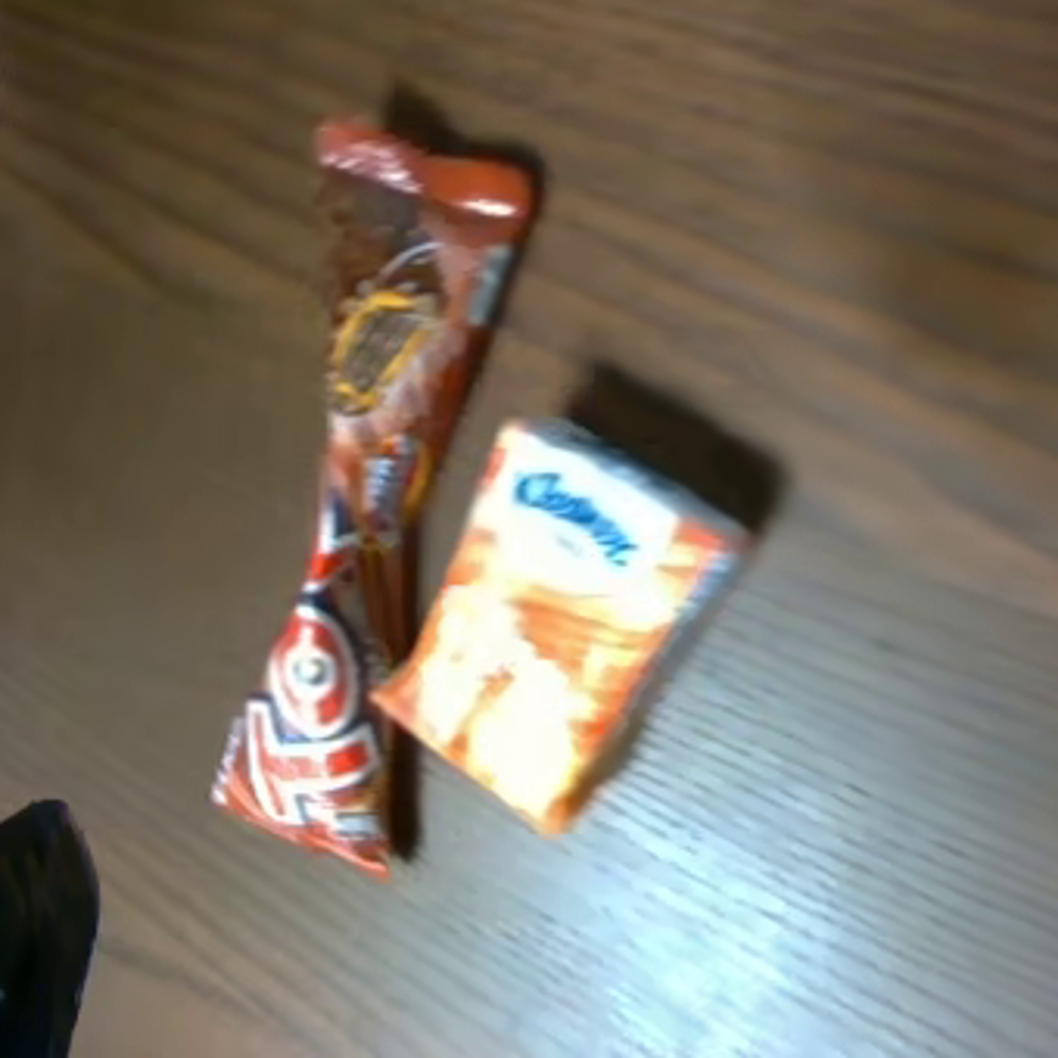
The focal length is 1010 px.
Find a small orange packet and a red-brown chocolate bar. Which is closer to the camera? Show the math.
Small orange packet: at (555, 623), depth ≈ 19.8 cm
Red-brown chocolate bar: at (368, 530), depth ≈ 22.8 cm
Depths: 19.8 < 22.8
Closer to the camera: small orange packet
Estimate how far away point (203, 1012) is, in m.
0.28
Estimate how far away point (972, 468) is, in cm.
19.7
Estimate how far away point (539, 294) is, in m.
0.23
